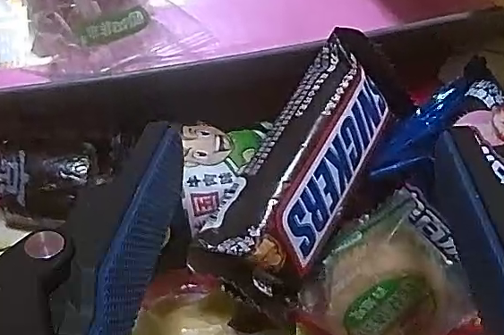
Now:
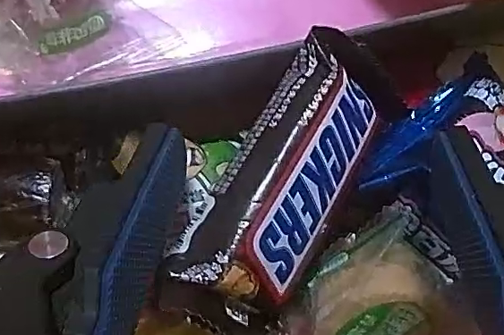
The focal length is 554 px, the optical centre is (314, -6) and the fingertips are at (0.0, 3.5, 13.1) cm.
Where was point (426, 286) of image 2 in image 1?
[430, 264]
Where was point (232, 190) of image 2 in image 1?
[261, 172]
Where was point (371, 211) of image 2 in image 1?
[381, 195]
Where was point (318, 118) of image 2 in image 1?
[339, 109]
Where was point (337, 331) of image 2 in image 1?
[350, 303]
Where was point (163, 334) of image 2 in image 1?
[189, 306]
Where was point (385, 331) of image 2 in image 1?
[392, 304]
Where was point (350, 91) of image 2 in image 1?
[367, 87]
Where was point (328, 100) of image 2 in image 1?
[349, 93]
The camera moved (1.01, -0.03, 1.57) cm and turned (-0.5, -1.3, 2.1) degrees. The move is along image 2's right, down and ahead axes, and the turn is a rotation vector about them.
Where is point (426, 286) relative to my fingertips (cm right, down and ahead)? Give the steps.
Same point in image 1: (430, 264)
Lens distortion: too large to triangulate
Estimated depth ~ 12.1 cm
Right of the camera ~ 2.8 cm
Down from the camera ~ 7.2 cm
Offset = (right, down, depth) - fingertips = (2.8, 7.2, 12.1) - (0.0, 3.5, 13.1) = (2.8, 3.7, -1.0) cm
Would the fingertips close on that exact spot? no
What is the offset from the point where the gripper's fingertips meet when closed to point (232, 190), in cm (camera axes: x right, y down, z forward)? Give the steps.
Same point in image 1: (261, 172)
Lens distortion: noticeable, but triangulation still works here
Without the rotation = (261, 172) rotated by (0.5, 1.3, -2.1) degrees = (280, 168)
Disparity in x = 280 - 232 = 48 px
Pixels from centre = 280 - 314 = -34 px
Depth = (focal length * move right - pixels from centre * move ahead) / disparity = (554 * 1.01 - (-34) * 1.57) / 48 = (559.54 - (-53.38)) / 48 = 612.92 / 48 = 12.8 cm
Right of the camera ~ -2.0 cm
Down from the camera ~ 4.8 cm
Offset = (right, down, depth) - fingertips = (-2.0, 4.8, 12.8) - (0.0, 3.5, 13.1) = (-2.0, 1.3, -0.3) cm
Would the fingertips close on that exact spot? maybe
